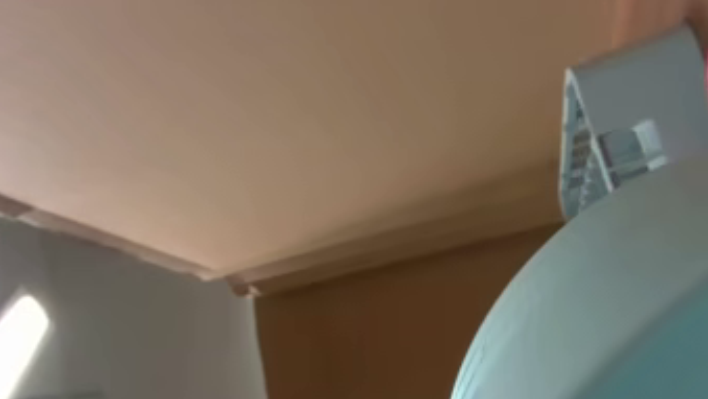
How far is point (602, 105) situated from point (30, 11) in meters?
0.47

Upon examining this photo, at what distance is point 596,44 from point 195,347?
8.259ft

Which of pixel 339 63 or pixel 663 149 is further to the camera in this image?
pixel 339 63

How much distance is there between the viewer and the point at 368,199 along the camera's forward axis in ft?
3.58

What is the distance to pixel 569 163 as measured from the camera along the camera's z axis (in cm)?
81.7

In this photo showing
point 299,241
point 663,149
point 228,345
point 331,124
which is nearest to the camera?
point 663,149

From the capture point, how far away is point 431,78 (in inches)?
31.30

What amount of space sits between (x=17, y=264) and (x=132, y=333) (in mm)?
529

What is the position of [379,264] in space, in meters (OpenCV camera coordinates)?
(0.050, 0.124, 1.283)

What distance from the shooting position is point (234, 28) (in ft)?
2.17

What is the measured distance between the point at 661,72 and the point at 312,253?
85.4cm

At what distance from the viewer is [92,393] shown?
300.7 cm

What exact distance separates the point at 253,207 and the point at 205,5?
0.45m

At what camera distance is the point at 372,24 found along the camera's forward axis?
686mm

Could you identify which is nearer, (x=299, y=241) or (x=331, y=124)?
(x=331, y=124)

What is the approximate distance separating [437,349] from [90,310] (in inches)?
91.69

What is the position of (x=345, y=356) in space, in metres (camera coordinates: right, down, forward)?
(-0.013, 0.297, 1.275)

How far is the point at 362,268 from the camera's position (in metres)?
1.30

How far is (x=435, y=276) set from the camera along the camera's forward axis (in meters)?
1.25

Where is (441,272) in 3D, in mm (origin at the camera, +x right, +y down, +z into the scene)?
(165, 137, 1249)

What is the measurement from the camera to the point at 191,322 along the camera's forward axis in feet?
9.85

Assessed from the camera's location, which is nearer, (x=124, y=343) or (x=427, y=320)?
(x=427, y=320)

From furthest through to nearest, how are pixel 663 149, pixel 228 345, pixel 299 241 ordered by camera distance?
pixel 228 345, pixel 299 241, pixel 663 149
